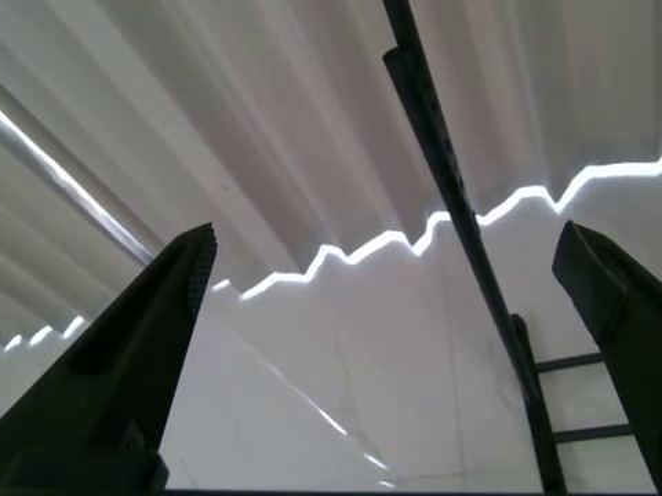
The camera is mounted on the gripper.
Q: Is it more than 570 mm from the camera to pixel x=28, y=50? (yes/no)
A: yes
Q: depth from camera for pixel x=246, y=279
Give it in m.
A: 1.340
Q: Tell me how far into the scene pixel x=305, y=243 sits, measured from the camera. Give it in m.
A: 1.261
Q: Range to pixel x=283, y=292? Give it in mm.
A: 1253
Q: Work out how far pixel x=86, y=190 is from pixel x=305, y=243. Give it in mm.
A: 596
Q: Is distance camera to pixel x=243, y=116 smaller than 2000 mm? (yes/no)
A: yes
